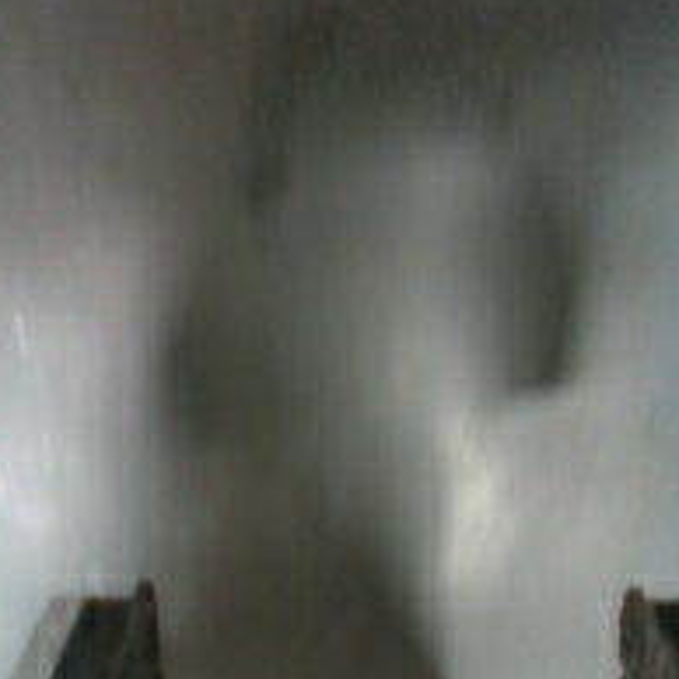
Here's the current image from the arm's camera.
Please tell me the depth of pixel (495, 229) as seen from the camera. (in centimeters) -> about 9.0 cm
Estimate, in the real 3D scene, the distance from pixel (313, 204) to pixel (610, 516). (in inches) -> about 2.7 in
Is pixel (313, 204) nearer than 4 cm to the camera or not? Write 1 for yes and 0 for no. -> 0
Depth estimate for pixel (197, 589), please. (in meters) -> about 0.104 m
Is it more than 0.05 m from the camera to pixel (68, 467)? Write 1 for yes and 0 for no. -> 1
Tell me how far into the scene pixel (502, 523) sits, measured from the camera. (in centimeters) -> about 10.6 cm
